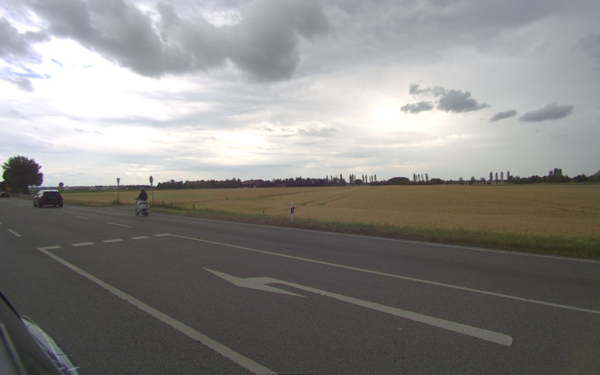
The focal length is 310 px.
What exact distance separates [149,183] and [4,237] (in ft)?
55.8

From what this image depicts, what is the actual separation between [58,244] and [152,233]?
9.34 feet

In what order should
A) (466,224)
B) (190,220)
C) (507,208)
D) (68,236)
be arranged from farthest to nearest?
(507,208), (190,220), (466,224), (68,236)

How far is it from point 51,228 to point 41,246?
17.5ft

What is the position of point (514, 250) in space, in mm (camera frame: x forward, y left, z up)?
(7615, -5355, -1526)

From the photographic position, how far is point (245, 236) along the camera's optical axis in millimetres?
10369

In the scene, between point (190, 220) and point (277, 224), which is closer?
point (277, 224)

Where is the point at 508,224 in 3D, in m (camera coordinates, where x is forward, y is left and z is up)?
(12.62, -8.65, -1.50)

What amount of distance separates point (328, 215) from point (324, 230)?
7.22 meters

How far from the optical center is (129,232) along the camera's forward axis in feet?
37.4

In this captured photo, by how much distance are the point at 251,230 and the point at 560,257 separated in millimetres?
9185

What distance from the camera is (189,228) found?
41.3 ft

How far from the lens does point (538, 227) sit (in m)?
11.8

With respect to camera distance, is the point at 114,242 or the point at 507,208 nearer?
the point at 114,242

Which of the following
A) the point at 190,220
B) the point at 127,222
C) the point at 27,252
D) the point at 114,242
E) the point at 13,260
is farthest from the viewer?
the point at 190,220

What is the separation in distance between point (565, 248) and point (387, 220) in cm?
872

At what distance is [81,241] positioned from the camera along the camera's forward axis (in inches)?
372

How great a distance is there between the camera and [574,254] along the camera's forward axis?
7.10 m

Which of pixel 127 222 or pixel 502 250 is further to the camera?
pixel 127 222

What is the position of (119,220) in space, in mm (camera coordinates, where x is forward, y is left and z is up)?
(16674, 9392, -1772)

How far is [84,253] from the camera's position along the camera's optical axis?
24.9 feet

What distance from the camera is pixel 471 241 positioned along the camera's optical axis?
8715 mm

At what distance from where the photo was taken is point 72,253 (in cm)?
758
